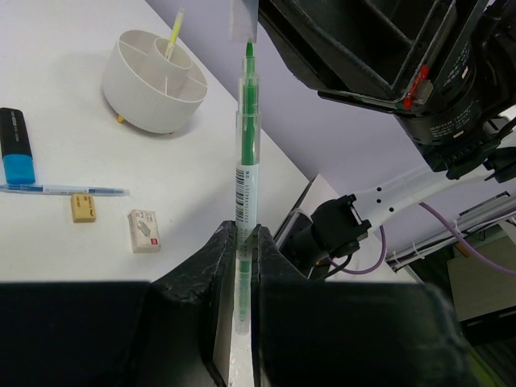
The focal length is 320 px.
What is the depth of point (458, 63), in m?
0.169
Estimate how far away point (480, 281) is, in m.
2.941
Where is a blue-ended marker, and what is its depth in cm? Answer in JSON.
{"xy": [17, 155], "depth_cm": 34.3}
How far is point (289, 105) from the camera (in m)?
0.765
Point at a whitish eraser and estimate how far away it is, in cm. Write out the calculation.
Location: (142, 221)
Endpoints: (141, 209), (147, 252)
Size in pixels = √((147 − 141)² + (252 − 209)²) = 43 px
Real size ≈ 5.7 cm
Distance from the camera = focal length × real size / size in pixels = 320 × 5.7 / 43 = 42.4 cm
